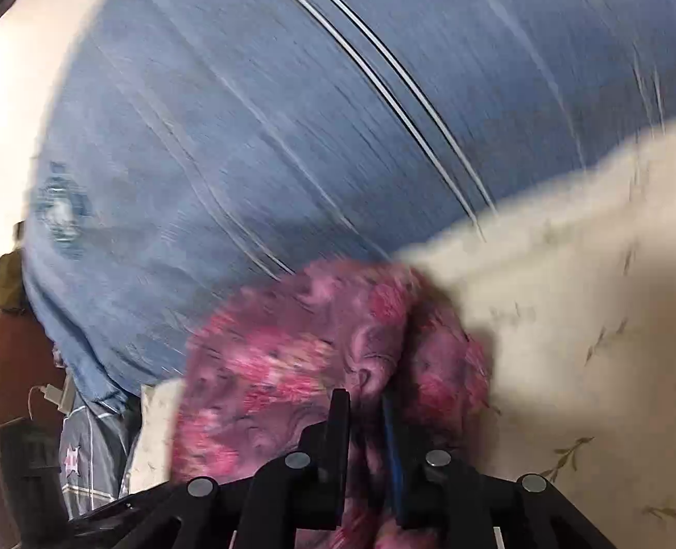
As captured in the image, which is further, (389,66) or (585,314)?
(389,66)

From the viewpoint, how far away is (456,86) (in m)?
0.161

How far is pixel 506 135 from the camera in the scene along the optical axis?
0.563 ft

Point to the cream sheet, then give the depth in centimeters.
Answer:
(610,298), 11.1 centimeters

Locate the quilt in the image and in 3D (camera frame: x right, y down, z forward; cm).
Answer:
[299,142], at (-2.7, -9.3, 20.9)

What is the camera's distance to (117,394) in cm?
53.3

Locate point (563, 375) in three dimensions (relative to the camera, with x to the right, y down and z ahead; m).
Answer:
(0.101, 0.043, 0.112)

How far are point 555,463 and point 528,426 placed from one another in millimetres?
22

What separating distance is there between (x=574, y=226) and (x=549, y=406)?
10.2 cm

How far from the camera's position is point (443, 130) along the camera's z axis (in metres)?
0.181

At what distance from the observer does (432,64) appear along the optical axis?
0.155 meters

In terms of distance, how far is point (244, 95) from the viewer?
19.1 cm

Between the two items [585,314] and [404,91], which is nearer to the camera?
[585,314]

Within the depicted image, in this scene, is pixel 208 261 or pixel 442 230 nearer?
pixel 442 230

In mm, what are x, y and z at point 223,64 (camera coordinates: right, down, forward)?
(-81, -149, 178)

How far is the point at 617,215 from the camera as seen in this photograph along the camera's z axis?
0.125 m

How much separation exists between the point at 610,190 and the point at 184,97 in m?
0.298

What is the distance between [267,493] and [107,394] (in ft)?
2.385

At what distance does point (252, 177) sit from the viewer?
0.233 m
